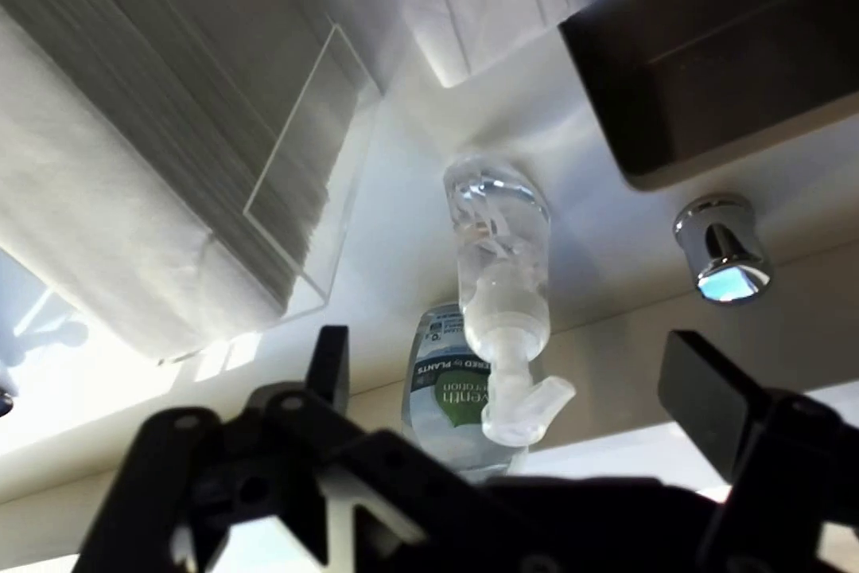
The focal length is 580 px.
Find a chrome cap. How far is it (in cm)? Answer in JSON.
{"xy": [722, 246], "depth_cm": 34.3}
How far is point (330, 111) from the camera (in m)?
0.292
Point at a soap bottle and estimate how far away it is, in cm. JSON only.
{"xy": [449, 398], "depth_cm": 38.6}
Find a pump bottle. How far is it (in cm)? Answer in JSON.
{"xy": [505, 254], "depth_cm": 31.6}
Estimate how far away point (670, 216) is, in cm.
38.0
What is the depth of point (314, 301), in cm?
22.0
